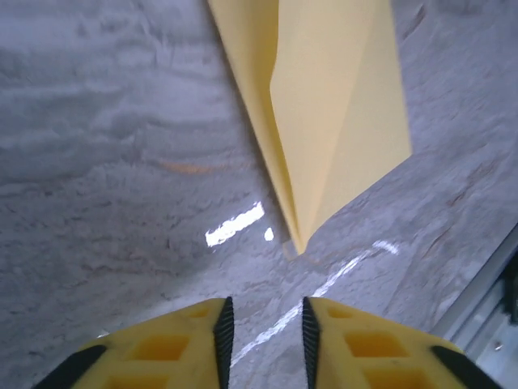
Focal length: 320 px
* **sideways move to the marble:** left: 4 centimeters
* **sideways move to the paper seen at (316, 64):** right: 2 centimeters
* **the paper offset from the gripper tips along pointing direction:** 7 centimeters
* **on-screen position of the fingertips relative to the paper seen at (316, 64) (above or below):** below
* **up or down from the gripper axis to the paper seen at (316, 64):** up
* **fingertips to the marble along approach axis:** 2 centimeters
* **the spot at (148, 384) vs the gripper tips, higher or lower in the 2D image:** lower
